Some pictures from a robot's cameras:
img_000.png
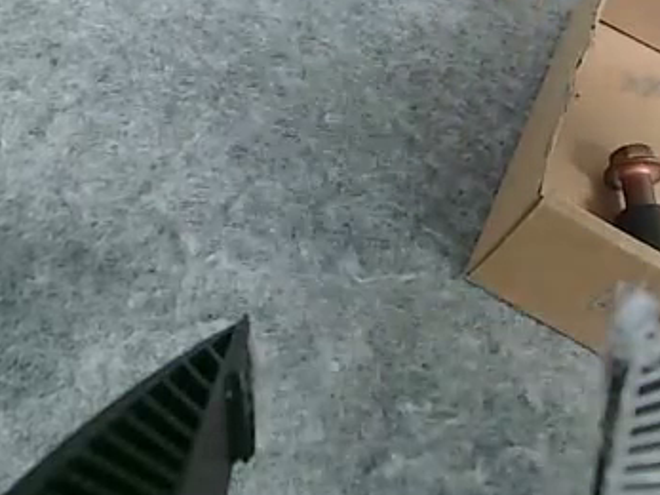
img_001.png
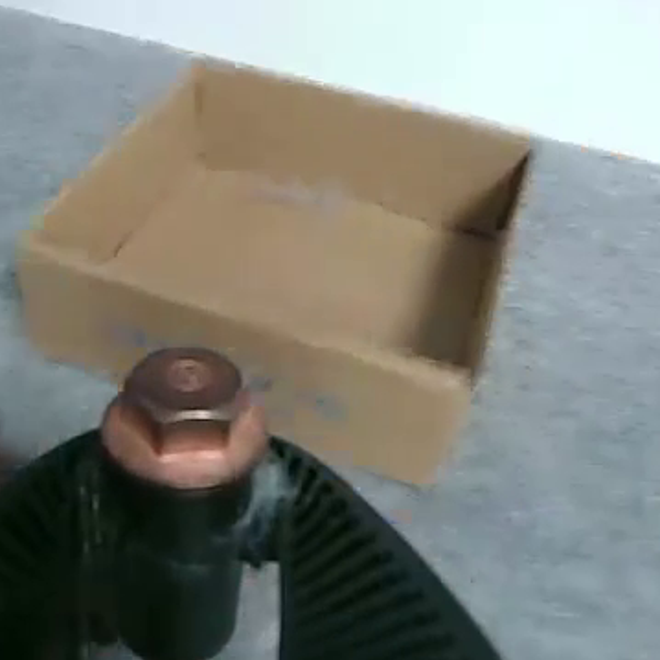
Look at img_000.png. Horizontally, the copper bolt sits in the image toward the right.
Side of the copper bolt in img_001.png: left.
